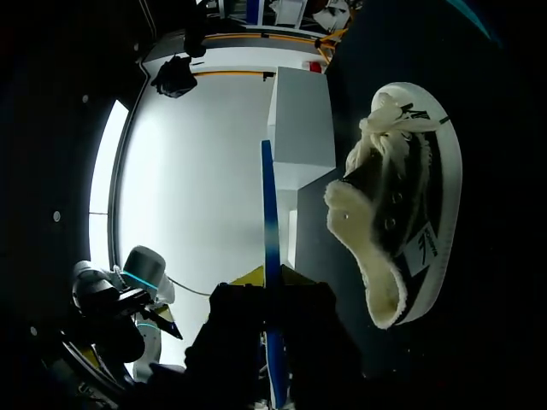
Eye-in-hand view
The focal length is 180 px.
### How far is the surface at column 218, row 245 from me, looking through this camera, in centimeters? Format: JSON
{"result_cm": 158.6}

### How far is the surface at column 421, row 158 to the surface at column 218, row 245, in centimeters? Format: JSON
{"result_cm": 166.9}

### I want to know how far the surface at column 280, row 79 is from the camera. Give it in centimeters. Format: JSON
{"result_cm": 38.7}

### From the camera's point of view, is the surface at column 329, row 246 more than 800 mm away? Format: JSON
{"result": false}

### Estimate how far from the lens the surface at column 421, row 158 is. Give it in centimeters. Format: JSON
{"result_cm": 9.9}

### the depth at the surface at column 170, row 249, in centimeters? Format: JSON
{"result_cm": 153.6}

